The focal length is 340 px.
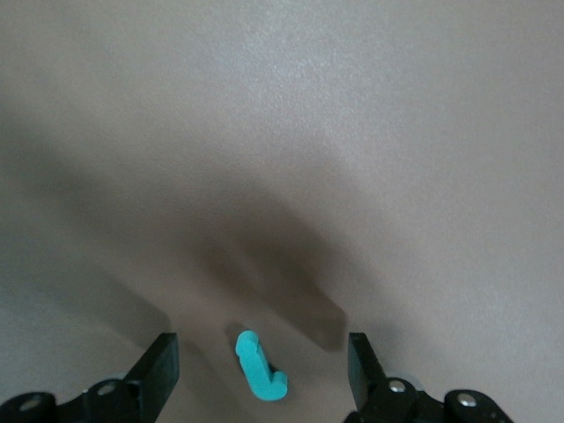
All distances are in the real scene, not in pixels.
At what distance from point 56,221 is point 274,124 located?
100 millimetres

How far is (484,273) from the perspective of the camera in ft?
0.495

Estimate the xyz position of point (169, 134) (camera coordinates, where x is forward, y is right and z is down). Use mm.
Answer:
(138, -45, -31)

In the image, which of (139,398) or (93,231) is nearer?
(139,398)

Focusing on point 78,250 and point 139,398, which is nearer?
point 139,398

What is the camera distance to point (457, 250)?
14.8 cm

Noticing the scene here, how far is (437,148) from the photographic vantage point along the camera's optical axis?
140mm

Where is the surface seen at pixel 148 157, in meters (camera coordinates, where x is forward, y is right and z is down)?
(0.139, -0.054, -0.022)

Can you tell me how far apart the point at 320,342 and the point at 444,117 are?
111mm

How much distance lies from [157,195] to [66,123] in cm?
4.4

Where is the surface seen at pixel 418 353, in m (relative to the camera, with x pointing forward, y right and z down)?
(0.158, 0.063, 0.066)

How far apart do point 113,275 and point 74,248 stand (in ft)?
0.064

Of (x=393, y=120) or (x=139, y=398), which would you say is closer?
(x=139, y=398)

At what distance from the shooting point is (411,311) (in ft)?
0.504

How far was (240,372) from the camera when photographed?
15.8 centimetres

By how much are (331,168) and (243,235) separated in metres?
0.046

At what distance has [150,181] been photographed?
141 mm

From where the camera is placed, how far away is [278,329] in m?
0.154

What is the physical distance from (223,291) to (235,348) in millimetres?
28

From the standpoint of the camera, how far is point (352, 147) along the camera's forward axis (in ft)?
0.458

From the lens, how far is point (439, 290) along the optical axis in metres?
0.152
